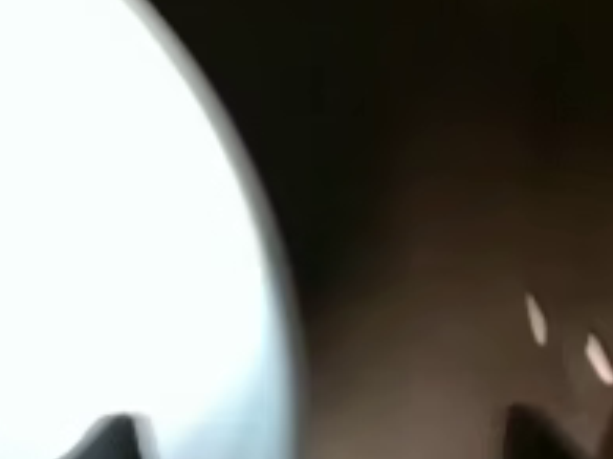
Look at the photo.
What is the depth value of the surface at (124, 177)? Report lengths in cm.

Roughly 14.0 centimetres

Checking: how far is the surface at (347, 121) from my camera right now? Report lengths in cm.

Roughly 13.7 centimetres

What distance is the surface at (391, 400) from the camera at? Report lengths in cm.

Roughly 14.4 centimetres

Report the depth value at the surface at (231, 372). Report lengths in cm.

Roughly 14.5 centimetres

What's the depth of the surface at (86, 77) in this frame? Report lengths in cm.

Roughly 13.6 centimetres

